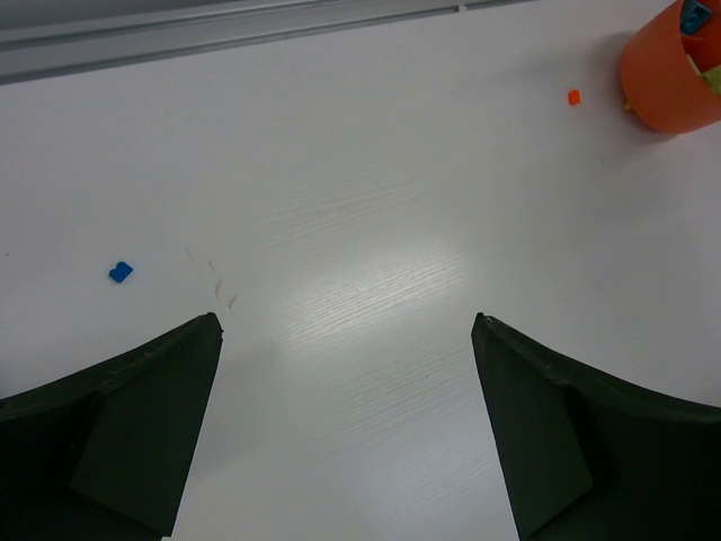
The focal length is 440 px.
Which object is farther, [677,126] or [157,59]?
[677,126]

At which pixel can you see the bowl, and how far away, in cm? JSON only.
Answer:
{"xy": [665, 79], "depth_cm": 49.3}

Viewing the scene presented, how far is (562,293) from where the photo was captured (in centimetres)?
48.8

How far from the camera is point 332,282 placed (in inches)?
16.27

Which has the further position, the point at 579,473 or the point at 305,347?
the point at 305,347

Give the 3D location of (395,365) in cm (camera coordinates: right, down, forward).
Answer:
(3.0, 9.0, 41.9)

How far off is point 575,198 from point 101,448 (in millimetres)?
536

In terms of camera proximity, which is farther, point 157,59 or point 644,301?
point 644,301

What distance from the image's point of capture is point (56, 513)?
0.072 metres

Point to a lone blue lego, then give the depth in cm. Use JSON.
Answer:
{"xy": [121, 272], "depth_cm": 35.8}

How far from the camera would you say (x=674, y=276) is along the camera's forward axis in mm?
541

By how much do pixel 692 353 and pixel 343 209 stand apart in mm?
460

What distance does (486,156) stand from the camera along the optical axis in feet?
1.594

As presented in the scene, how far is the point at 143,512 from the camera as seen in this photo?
9.8 centimetres

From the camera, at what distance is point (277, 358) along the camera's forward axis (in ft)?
1.274

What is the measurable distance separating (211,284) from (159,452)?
0.289m

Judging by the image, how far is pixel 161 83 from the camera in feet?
1.293

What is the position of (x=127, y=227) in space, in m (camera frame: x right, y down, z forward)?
(-0.199, -0.037, 0.369)

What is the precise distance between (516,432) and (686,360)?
550 mm
